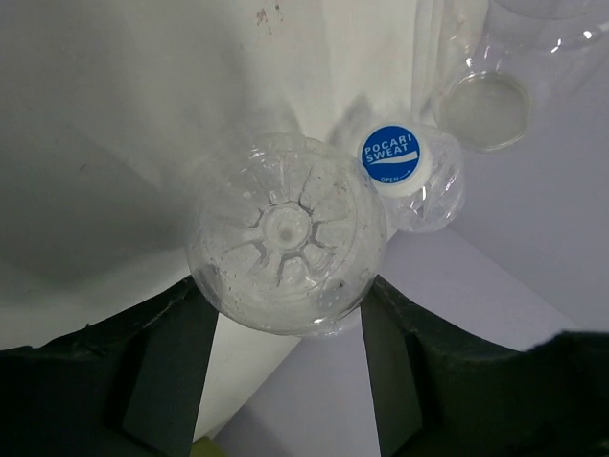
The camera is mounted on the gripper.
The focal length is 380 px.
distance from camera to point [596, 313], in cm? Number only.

43.3

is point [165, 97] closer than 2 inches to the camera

no

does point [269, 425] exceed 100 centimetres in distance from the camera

no

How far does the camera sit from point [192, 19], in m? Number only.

0.077

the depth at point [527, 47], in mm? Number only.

200

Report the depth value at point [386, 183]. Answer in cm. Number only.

16.5

